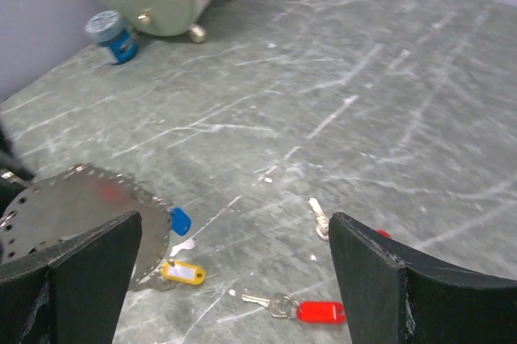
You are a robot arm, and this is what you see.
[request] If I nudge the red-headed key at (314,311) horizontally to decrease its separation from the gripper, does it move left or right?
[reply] left
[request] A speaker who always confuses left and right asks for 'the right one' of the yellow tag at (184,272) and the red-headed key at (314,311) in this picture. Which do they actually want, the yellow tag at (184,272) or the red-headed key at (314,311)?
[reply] the yellow tag
